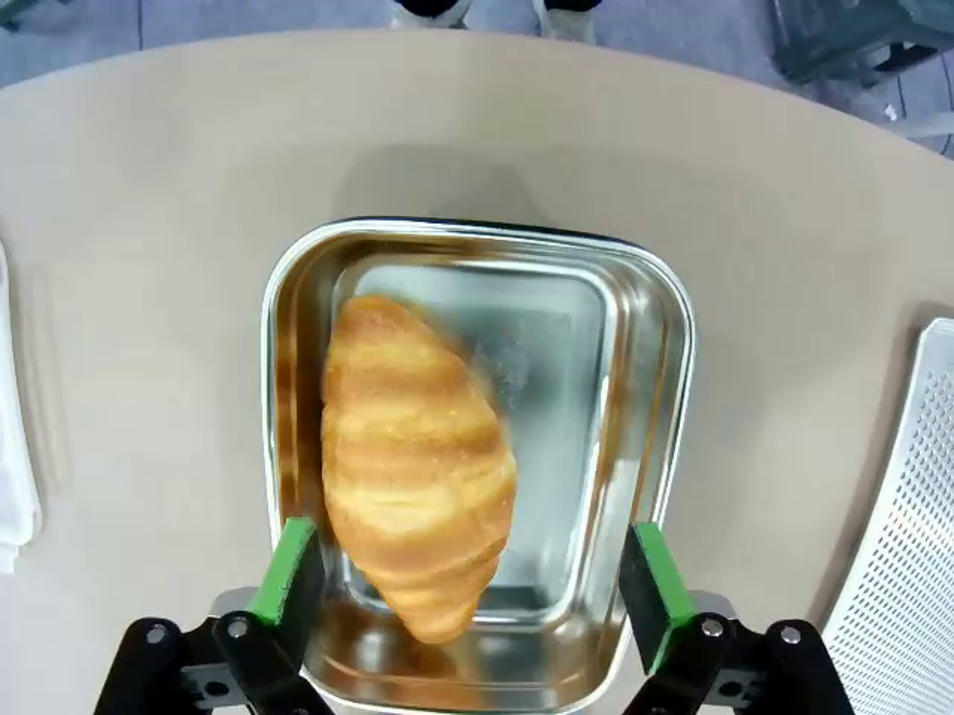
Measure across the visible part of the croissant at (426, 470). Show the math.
Physical span ≈ 6.7 cm
Edges: (322, 470), (516, 470)
Span in pixels = 516 − 322 = 194 px
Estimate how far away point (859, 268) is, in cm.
19.5
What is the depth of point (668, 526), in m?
0.228
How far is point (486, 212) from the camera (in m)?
0.191
